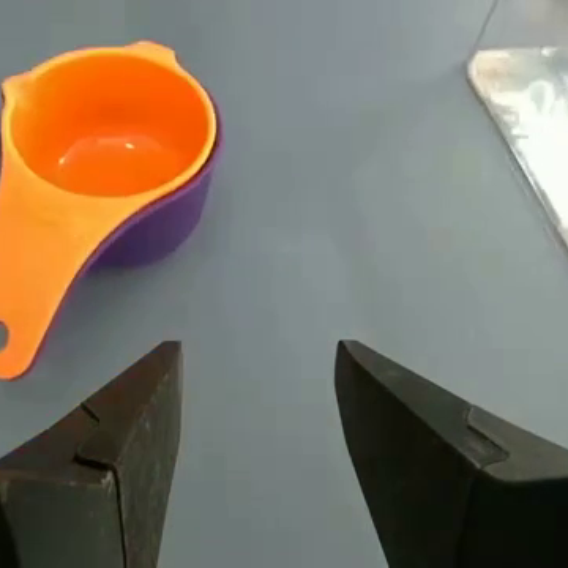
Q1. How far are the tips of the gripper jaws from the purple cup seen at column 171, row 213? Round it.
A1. 11cm

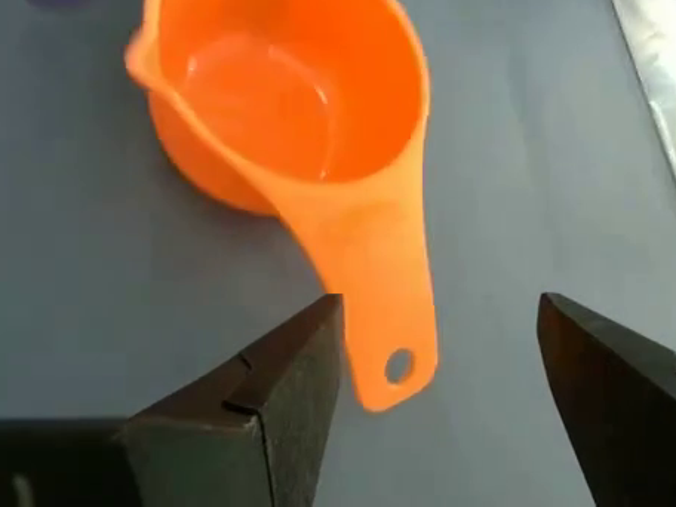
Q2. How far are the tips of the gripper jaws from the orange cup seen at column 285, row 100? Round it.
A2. 12cm

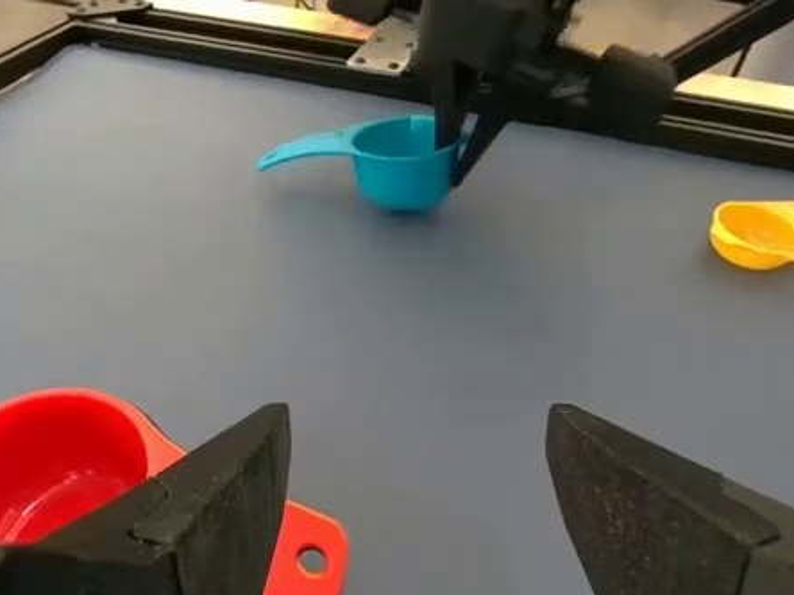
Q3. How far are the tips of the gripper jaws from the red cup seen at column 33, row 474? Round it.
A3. 16cm

